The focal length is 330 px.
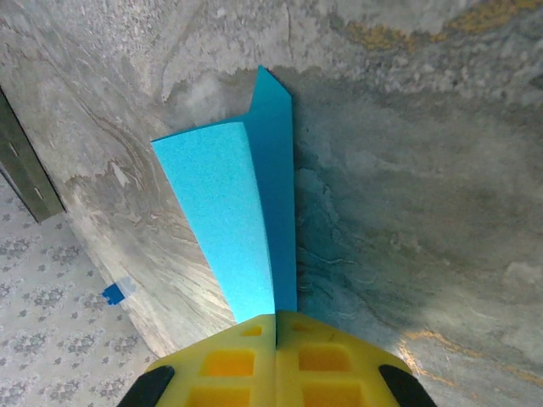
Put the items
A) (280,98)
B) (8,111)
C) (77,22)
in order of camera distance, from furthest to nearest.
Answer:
(8,111), (77,22), (280,98)

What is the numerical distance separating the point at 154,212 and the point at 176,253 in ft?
0.097

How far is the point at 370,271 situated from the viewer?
0.090 meters

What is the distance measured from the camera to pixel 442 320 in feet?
0.261

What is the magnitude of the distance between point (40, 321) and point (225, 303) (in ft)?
2.069

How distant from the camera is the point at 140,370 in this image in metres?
0.722

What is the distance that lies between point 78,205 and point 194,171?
373 millimetres

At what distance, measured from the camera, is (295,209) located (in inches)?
3.91

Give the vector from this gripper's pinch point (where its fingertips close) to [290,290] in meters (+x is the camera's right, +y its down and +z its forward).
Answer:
(0.005, -0.007, 0.014)

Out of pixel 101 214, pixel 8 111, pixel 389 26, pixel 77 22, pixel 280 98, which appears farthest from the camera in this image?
pixel 8 111

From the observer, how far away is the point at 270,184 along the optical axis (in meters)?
0.087

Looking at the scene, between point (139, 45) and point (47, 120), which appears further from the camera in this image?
point (47, 120)

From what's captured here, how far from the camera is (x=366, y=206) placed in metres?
0.079

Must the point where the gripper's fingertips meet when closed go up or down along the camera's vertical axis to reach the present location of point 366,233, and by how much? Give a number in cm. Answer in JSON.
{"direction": "up", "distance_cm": 2.8}

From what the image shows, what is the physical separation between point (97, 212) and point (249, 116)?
315 mm

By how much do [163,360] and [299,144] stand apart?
58 millimetres

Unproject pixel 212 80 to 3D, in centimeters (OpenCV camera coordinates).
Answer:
(-1.8, -3.6, 9.7)

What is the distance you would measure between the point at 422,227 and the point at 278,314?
4.3cm

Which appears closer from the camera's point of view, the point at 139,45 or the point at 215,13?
the point at 215,13

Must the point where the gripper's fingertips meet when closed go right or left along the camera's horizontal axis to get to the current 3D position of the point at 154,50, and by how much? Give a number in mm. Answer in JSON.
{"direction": "left", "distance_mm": 41}

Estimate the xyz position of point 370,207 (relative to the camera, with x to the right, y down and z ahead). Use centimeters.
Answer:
(2.3, 0.1, 7.8)

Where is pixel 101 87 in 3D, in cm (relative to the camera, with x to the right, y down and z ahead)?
(-8.5, -5.7, 16.2)

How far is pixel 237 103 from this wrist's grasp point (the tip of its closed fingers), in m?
0.065

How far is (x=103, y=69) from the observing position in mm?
150

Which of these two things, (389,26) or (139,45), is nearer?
(389,26)

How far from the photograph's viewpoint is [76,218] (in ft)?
1.598

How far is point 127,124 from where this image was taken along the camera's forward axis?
0.162 metres
